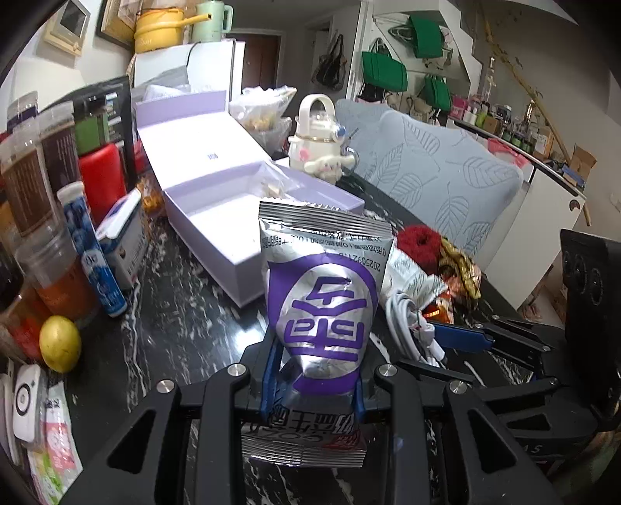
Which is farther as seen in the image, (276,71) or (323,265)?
(276,71)

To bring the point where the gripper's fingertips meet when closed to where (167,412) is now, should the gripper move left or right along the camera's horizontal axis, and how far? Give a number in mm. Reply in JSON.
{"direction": "left", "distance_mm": 43}

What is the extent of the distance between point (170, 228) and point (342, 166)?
313 mm

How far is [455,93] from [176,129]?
2.663 m

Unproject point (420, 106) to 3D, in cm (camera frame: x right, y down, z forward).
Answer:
(115.8, -163.7, 189.8)

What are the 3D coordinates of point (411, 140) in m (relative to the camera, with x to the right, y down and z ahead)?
(0.287, -0.342, 0.558)

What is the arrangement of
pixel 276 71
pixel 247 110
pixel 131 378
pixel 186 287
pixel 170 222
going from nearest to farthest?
pixel 131 378 → pixel 186 287 → pixel 170 222 → pixel 247 110 → pixel 276 71

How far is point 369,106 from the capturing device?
34.16 inches

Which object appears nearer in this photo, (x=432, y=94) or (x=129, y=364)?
(x=129, y=364)

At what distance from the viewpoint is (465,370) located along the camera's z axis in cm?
20.2

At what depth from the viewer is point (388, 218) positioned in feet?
1.405

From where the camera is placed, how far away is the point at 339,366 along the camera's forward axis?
0.240 feet

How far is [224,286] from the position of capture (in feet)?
0.817

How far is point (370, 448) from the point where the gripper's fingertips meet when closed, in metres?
0.126

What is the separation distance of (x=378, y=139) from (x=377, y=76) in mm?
1403

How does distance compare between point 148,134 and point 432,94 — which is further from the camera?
point 432,94

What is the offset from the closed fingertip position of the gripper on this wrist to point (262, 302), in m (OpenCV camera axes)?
(-0.051, 0.007, 0.122)

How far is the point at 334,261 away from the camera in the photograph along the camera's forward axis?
0.298 feet

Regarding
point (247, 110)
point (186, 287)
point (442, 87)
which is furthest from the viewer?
point (442, 87)

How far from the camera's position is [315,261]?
0.091 meters

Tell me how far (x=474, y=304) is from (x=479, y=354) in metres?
0.068

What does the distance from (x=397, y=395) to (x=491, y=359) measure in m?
0.257

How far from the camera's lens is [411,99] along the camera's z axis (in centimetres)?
187.4

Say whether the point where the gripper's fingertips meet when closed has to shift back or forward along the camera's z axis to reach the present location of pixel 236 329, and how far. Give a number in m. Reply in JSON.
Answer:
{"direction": "forward", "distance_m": 0.091}

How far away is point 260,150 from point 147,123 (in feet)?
0.869

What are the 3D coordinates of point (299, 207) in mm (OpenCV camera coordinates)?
(-4, -26, 108)

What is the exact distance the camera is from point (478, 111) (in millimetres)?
1128
